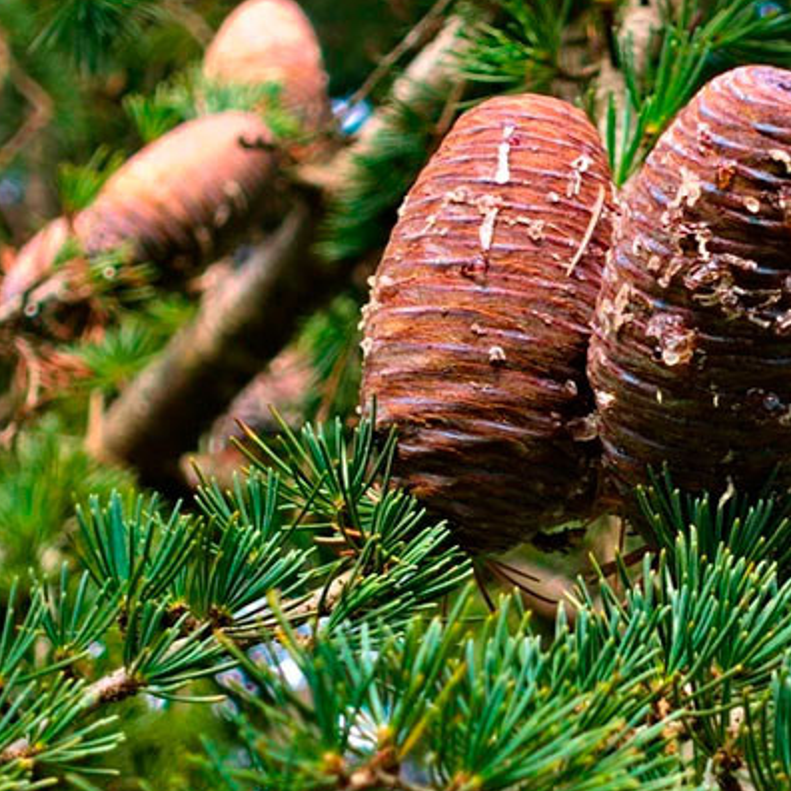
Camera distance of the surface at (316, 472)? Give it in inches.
About 18.4 in

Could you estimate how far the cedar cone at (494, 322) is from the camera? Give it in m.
About 0.474 m

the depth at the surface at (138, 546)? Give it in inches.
About 17.5 in

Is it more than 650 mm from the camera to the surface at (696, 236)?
No

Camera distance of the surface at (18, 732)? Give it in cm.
About 41.9 cm

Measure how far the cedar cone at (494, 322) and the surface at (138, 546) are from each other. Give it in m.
About 0.081 m

